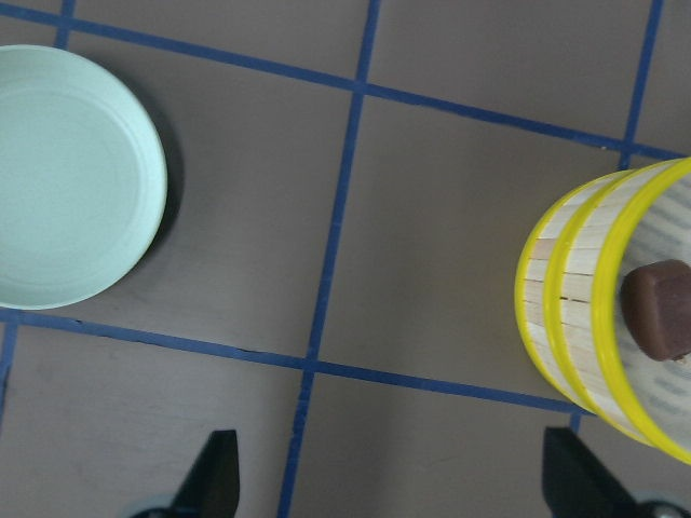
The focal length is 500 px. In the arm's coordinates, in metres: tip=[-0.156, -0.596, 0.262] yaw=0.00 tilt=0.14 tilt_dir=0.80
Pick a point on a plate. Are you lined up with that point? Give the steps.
Plate: at (82, 162)
Where the gripper would land: (333, 326)
Gap right in the picture ≈ -0.201 m
Gap up in the picture ≈ 0.138 m
Picture right, in the arm's axes = (cos(yaw), sin(yaw)) = (cos(0.00), sin(0.00)) = (1.000, 0.000)
Picture up, in the arm's axes = (-sin(yaw), cos(yaw)) = (0.000, 1.000)
Move = gap right × picture right + gap up × picture up = -0.201 × (1.000, 0.000) + 0.138 × (0.000, 1.000) = (-0.201, 0.138) m
Target = tip + move = (-0.156, -0.596) + (-0.201, 0.138) = (-0.357, -0.458) m
Distance to move = √((-0.201)² + 0.138²) = 0.244 m
Lined up (within 0.02 m)? 0.244 ≥ 0.02, so no
